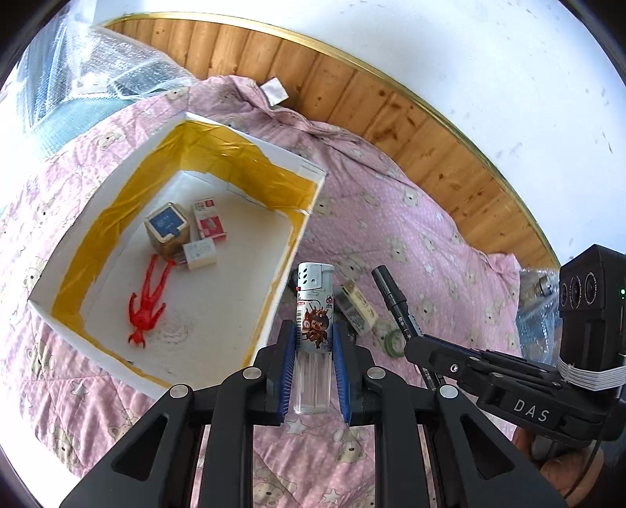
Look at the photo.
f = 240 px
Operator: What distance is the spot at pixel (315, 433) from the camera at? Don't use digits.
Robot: twenty-five centimetres
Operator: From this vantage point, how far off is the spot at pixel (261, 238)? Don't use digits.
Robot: thirty-six centimetres
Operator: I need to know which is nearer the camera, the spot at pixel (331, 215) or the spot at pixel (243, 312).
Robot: the spot at pixel (243, 312)
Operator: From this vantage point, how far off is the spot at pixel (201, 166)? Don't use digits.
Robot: thirty-three centimetres
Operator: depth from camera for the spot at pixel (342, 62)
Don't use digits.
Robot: thirty-seven centimetres
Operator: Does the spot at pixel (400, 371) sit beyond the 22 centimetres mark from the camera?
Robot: yes
